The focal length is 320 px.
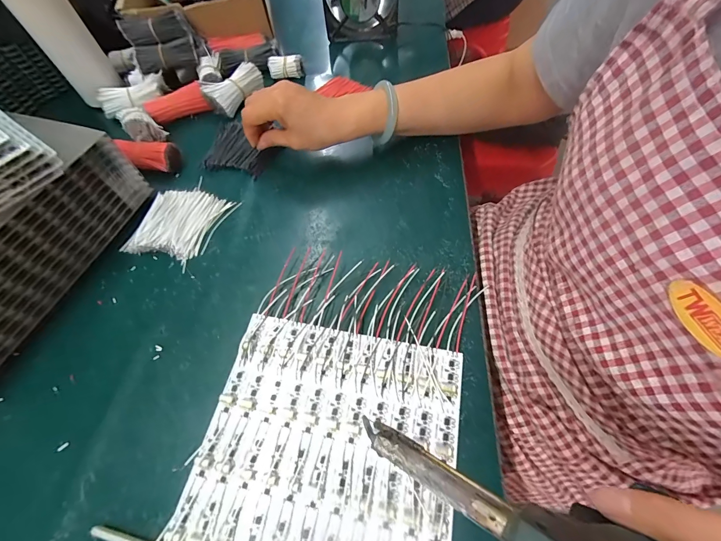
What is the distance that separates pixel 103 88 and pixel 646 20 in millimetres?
623

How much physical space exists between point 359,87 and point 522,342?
1.349 feet

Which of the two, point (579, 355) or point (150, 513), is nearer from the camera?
point (150, 513)

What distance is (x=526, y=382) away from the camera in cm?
31.8

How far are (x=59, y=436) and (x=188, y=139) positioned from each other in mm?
373

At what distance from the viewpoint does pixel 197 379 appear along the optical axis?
0.949 ft

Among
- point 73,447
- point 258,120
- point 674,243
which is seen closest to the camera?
point 674,243

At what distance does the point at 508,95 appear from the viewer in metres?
0.375

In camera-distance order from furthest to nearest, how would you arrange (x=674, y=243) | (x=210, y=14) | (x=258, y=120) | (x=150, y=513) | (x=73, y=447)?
(x=210, y=14)
(x=258, y=120)
(x=73, y=447)
(x=150, y=513)
(x=674, y=243)

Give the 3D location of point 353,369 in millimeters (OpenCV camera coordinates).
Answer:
(-6, 85, 280)

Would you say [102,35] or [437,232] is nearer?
[437,232]

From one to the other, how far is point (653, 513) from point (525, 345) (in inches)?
6.79

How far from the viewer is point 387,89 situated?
375 millimetres

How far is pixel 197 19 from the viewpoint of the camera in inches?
19.89

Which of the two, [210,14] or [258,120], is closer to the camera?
[258,120]

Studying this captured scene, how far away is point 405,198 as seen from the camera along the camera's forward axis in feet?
1.247

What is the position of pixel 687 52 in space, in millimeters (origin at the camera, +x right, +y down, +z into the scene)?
(168, -111, 166)

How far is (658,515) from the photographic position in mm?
156

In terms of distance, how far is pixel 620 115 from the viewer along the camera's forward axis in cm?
19.4

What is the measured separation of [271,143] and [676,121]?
371 mm

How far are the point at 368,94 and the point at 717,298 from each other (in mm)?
347

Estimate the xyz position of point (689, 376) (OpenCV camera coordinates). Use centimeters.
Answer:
(18.2, 5.9, 18.0)

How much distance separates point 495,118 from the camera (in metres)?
0.395
